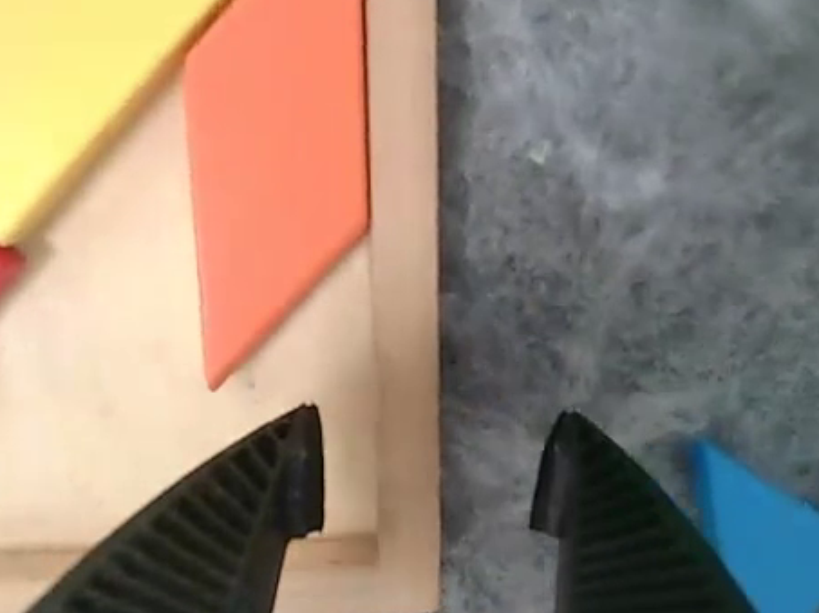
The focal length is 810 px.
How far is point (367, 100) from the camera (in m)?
0.118
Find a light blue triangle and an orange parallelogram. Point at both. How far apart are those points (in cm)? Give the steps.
Light blue triangle: at (769, 543), depth ≈ 13.7 cm
Orange parallelogram: at (282, 143), depth ≈ 11.8 cm
Offset in the image plane ≈ 10.1 cm
Depth offset = 13.7 − 11.8 = 1.9 cm
Total distance = √(offset in the image plane² + depth offset²) = √(10.1² + 1.9²) = 10.3 cm
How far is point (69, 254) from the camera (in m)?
0.126
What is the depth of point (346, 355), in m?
0.132
